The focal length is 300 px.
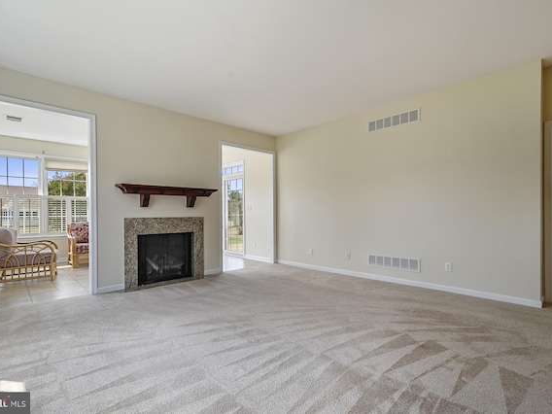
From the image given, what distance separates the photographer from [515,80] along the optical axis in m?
3.63

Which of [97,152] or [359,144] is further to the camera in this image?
[359,144]

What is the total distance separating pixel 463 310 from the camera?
3387mm

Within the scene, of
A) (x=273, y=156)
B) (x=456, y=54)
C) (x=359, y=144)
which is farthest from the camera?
(x=273, y=156)

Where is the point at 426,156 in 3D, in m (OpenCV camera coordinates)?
(2.23, -0.74, 4.42)

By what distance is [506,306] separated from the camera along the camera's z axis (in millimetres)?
3508

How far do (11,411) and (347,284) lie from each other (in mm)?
3977

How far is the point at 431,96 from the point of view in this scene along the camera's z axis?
4.36m

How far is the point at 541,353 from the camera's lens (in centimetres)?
237

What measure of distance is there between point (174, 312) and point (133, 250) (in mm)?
1621

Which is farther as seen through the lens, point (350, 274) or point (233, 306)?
point (350, 274)

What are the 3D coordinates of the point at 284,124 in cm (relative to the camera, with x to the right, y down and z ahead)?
(16, -162, 585)

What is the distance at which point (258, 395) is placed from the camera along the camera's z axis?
184 centimetres

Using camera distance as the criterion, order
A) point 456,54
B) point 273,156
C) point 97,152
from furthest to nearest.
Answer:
point 273,156 > point 97,152 > point 456,54

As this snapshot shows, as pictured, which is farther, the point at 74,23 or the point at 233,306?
the point at 233,306

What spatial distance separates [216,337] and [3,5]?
335cm

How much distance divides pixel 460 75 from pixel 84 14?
422 centimetres

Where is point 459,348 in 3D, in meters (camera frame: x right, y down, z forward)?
(1.51, 1.16, 2.45)

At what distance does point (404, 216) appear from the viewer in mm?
4648

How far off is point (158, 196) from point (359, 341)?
3696mm

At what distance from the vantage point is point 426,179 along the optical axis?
4423 millimetres

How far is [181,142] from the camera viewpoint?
5.11m

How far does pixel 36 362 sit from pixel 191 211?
3.23 metres
